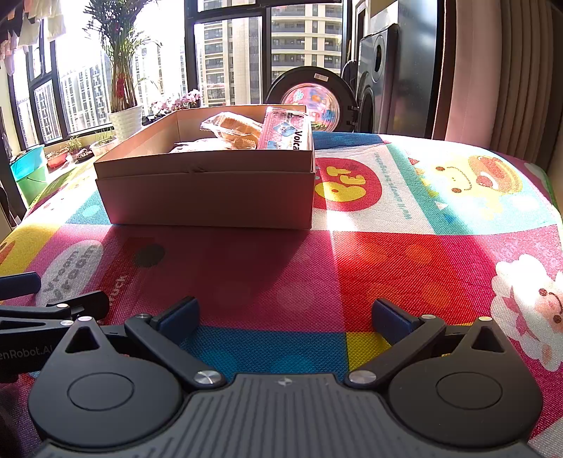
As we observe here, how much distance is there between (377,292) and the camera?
169 mm

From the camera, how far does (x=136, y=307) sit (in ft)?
0.496

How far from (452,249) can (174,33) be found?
8.656 feet

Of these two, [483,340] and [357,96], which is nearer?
[483,340]

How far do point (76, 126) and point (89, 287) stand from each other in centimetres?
345.1

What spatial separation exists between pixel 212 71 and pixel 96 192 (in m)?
2.252

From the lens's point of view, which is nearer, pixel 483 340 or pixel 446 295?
pixel 483 340

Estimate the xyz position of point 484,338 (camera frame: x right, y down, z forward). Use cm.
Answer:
(6.9, 3.5, 6.8)

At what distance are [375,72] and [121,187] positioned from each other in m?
0.954

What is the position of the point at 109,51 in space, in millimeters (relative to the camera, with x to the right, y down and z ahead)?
(-1542, -1634, 1443)

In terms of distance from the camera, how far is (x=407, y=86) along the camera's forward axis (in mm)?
572

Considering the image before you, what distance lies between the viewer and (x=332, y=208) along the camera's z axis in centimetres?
24.7

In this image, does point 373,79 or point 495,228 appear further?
point 373,79

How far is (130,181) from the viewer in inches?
7.60

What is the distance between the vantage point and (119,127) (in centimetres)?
177.2

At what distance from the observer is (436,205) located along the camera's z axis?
25.7 centimetres

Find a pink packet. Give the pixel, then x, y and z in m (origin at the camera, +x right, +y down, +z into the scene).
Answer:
(287,132), at (0.001, -0.110, 0.257)

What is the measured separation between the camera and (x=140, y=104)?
176.9 cm
